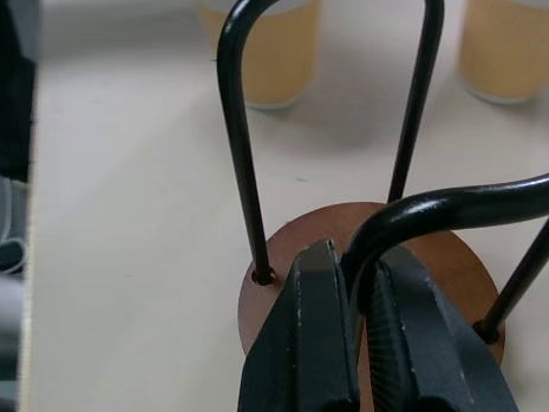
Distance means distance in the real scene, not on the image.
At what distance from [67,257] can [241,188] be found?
0.464 ft

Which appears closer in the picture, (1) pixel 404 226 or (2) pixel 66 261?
(1) pixel 404 226

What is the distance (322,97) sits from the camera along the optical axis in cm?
27.8

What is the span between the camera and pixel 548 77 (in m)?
0.252

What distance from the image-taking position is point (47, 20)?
340 mm

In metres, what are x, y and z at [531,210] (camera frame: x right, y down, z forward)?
(0.037, 0.001, 0.065)

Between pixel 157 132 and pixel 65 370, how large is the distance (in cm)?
13.5

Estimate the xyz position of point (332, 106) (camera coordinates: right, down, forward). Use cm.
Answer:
(3.5, -5.9, 27.4)

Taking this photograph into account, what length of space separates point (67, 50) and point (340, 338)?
32.1cm

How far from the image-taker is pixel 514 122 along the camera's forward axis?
260mm

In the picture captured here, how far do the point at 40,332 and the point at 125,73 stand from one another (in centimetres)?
16.8

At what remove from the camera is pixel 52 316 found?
216 millimetres

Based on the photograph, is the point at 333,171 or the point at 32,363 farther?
the point at 333,171

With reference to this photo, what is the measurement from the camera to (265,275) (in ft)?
0.543

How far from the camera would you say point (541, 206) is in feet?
0.214

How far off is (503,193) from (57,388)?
0.199m

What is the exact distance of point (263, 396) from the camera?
0.203ft

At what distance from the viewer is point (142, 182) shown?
254 mm

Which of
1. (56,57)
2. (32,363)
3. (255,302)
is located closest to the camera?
(255,302)

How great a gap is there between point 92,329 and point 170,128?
12.1 centimetres

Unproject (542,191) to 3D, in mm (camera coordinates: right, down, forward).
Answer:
(39, -2, 65)

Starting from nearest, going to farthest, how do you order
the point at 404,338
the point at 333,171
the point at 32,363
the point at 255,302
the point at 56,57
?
1. the point at 404,338
2. the point at 255,302
3. the point at 32,363
4. the point at 333,171
5. the point at 56,57

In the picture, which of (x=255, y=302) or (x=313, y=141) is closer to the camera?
(x=255, y=302)
